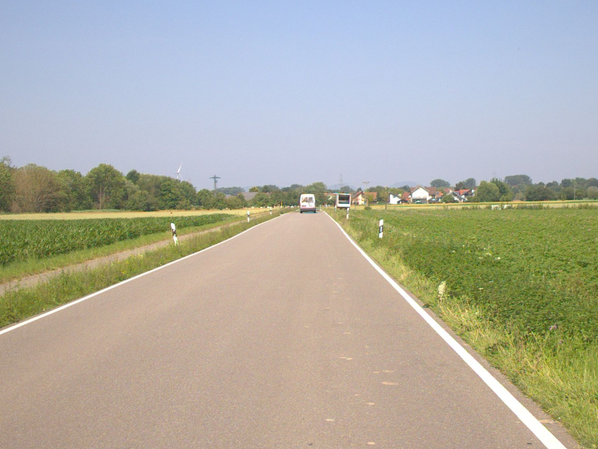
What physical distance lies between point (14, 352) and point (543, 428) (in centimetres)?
749

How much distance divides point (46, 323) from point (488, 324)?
6549 mm

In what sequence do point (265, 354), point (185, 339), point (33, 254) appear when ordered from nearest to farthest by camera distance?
point (265, 354) → point (185, 339) → point (33, 254)

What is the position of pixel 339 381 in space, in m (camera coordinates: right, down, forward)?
(0.35, 1.32, 11.33)

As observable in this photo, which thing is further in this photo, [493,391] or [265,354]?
[265,354]

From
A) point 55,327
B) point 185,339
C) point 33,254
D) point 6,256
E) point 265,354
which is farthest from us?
point 33,254

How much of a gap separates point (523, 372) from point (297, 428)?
3189 millimetres

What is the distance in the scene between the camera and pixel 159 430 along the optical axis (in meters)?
9.07

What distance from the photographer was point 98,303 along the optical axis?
21.9 meters

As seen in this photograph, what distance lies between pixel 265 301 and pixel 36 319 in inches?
136

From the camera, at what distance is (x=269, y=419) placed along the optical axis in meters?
9.32

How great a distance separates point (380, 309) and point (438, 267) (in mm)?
6369

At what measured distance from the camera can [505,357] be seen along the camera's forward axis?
12.7m

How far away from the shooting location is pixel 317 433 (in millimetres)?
8810

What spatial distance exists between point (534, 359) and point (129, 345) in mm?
5165

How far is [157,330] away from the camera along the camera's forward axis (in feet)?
54.0

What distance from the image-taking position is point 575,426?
8979mm

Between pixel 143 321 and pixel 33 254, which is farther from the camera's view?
pixel 33 254

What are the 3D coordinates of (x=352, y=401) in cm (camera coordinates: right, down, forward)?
(41, 135, 1025)

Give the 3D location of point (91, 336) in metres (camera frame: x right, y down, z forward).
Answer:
(-2.52, 1.35, 16.22)

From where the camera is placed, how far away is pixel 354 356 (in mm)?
13171

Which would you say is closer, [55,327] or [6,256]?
[55,327]

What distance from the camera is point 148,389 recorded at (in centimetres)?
1103
